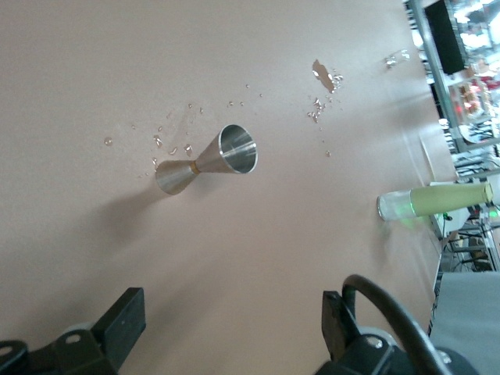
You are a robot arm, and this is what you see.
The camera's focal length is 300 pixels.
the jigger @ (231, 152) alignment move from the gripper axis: Left 1.0 cm, up 8.7 cm
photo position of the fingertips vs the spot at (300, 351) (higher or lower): Higher
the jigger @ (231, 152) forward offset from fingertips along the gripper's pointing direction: 13.9 cm
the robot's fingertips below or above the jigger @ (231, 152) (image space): Below
